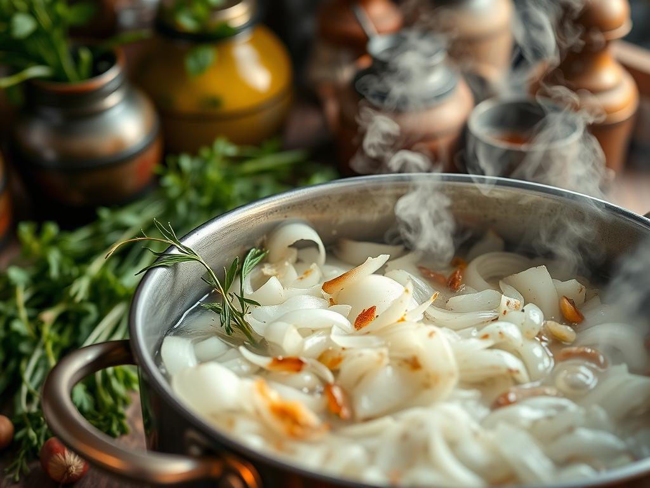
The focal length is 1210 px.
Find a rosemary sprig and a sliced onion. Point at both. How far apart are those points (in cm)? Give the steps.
Rosemary sprig: at (218, 286), depth ≈ 62.3 cm
Sliced onion: at (287, 307), depth ≈ 63.0 cm
Difference across the image ≈ 3.7 cm
Depth difference = 63.0 - 62.3 = 0.7 cm
Straight-line distance = √(difference across the image² + depth difference²) = √(3.7² + 0.7²) = 3.8 cm
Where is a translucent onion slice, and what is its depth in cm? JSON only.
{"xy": [271, 360], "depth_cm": 58.8}
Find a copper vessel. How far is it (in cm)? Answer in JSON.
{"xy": [86, 141], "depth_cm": 88.5}
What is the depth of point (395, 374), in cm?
57.5
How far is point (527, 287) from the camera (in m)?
0.654
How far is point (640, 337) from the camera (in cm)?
62.7
